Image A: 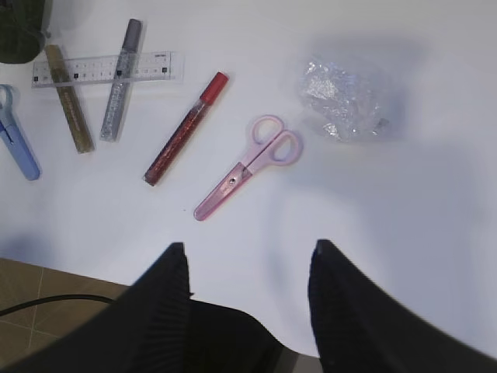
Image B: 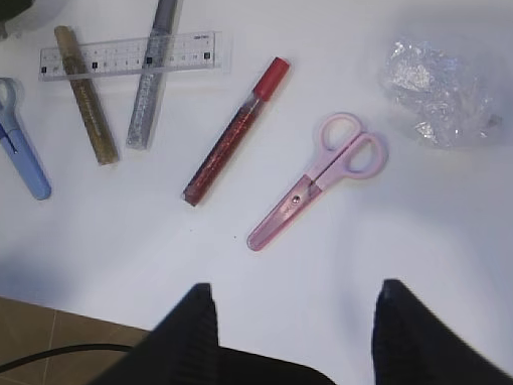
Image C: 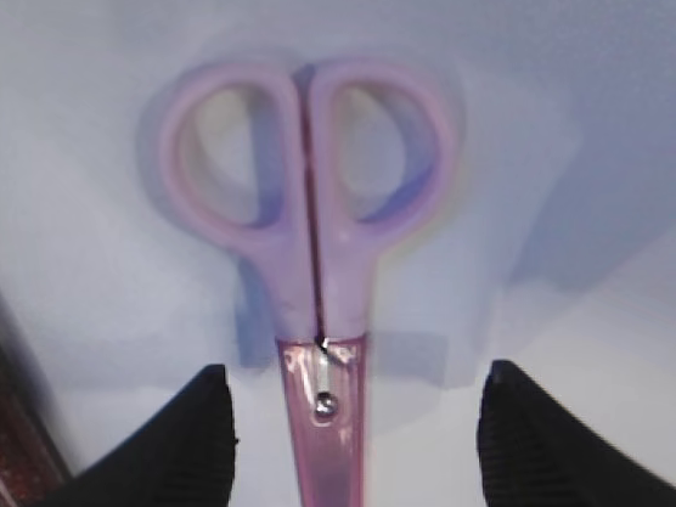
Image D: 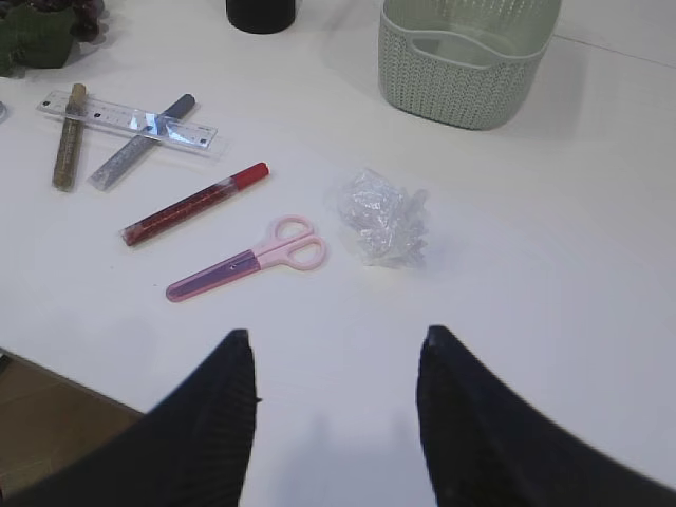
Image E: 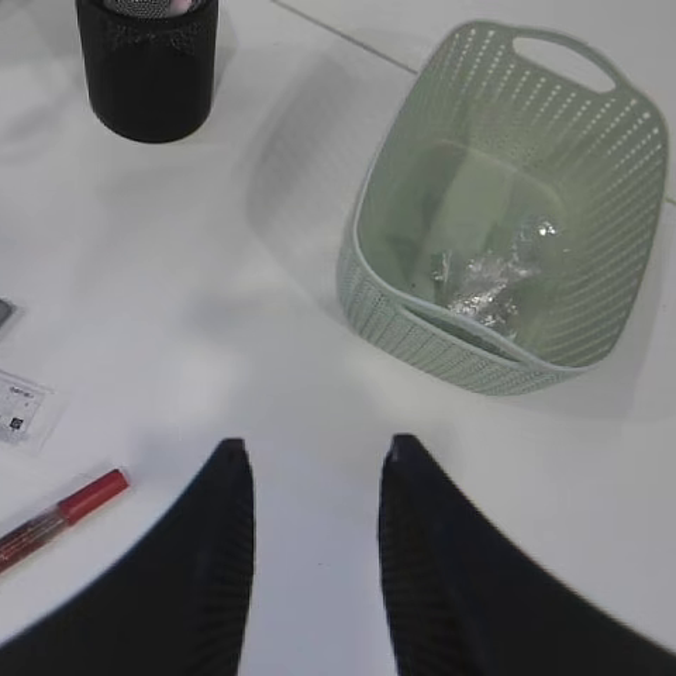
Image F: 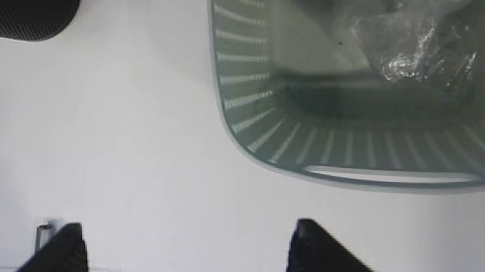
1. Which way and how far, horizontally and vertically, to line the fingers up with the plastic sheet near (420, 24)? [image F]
12.1 centimeters to the right and 2.1 centimeters up should do it.
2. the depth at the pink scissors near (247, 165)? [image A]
About 35.9 centimeters.
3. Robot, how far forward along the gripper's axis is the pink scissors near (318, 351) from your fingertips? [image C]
Something like 0.6 centimeters.
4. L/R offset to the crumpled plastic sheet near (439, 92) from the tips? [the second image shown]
Close to 9.7 centimeters to the right.
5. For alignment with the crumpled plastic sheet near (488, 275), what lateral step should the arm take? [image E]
10.7 centimeters to the right, more or less.
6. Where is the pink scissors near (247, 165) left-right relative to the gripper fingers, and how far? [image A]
0.5 centimeters to the right, roughly.
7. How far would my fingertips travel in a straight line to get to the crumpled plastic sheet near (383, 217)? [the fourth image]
It's 28.2 centimeters.
